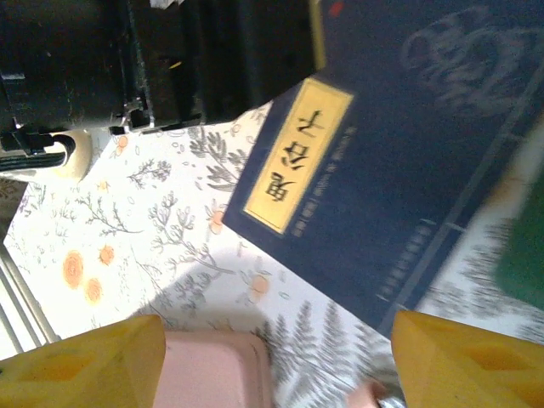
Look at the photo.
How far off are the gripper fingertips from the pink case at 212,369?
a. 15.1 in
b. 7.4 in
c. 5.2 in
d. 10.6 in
c. 5.2 in
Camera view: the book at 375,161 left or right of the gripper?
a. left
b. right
b. right
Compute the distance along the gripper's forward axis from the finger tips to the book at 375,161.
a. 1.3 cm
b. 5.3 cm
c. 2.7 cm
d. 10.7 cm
d. 10.7 cm
